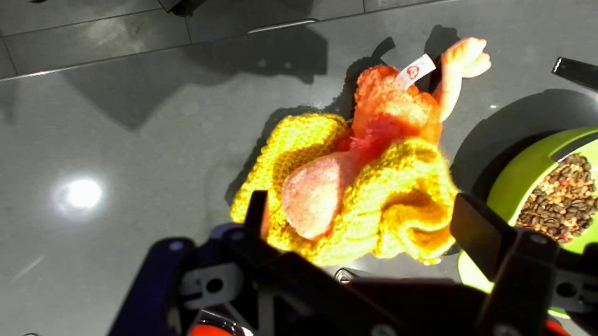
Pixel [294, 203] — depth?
Looking through the camera, pixel [294, 203] is about 294 mm away.
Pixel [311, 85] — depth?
Looking through the camera, pixel [311, 85] is about 336 mm away.
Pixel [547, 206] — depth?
Looking through the camera, pixel [547, 206] is about 368 mm away.
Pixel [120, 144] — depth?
Looking through the camera, pixel [120, 144] is about 339 mm away.
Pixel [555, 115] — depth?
Looking through the camera, pixel [555, 115] is about 361 mm away.
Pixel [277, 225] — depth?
Looking through the camera, pixel [277, 225] is about 334 mm away.
